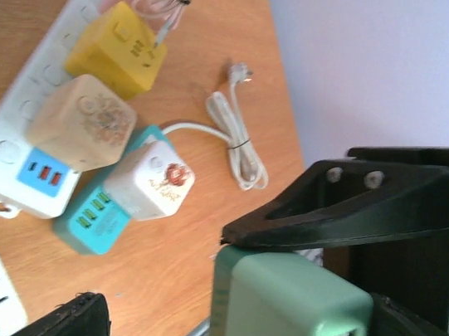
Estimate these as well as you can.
Q: A shout from the camera bounces off each object. Which of the green plug or the beige cube at (80, 120) sends its echo back quicker?
A: the green plug
Q: If this photo were flipped vertically, would the white strip at (18, 141) appear on the left or right side of the gripper?
A: left
Q: In a depth map coloured red for near and blue for far, would the teal strip at (94, 219) be redder than the green plug?
A: no
Q: Copying the photo's arrangement of the white strip at (18, 141) and the green plug onto a shelf, which side would the green plug occupy, right or left?
A: right
Q: In image coordinates where y increases downward, which object has the bigger y value: the white patterned cube at (152, 183) or the green plug?
A: the green plug
Q: For someone behind the camera facing the same way, is the beige cube at (80, 120) on their left-hand side?
A: yes
